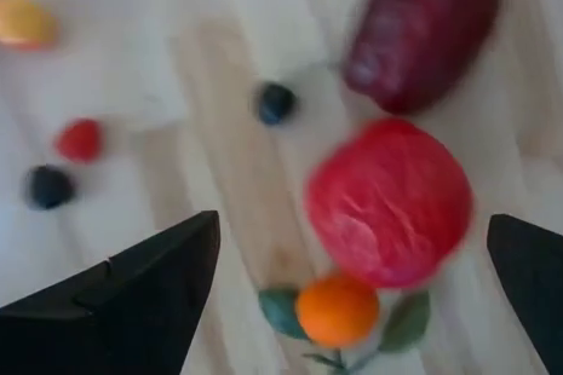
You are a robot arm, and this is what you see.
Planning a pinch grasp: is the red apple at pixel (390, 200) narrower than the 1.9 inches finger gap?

nope

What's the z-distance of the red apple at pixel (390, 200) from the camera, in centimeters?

16 centimeters

